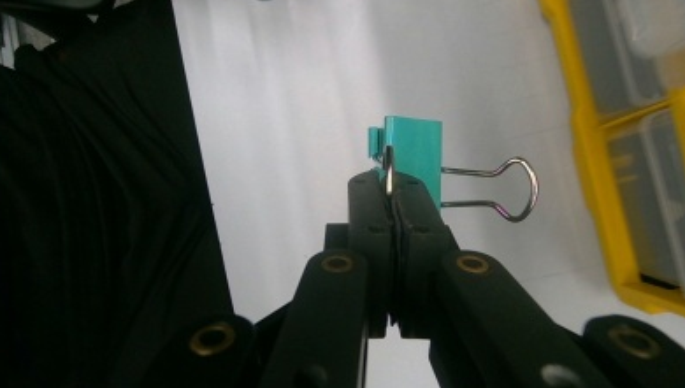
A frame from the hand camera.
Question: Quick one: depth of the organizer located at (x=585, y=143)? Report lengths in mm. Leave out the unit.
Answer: 294

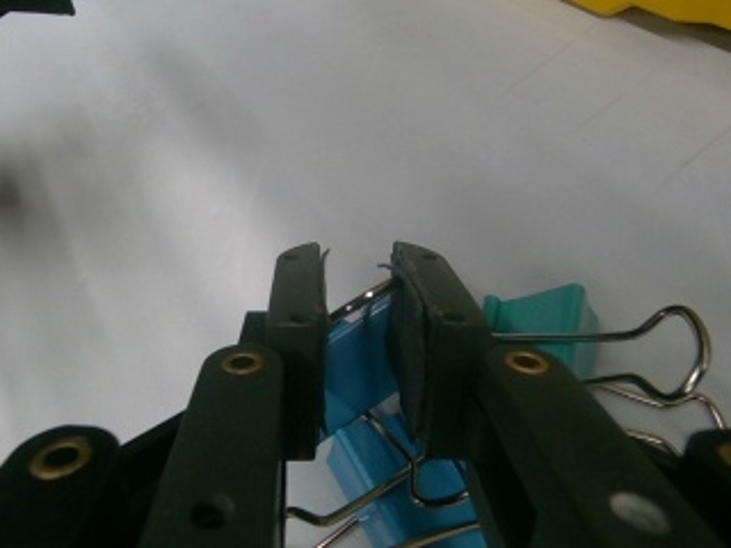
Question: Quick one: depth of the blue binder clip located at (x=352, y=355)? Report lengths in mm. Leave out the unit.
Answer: 97

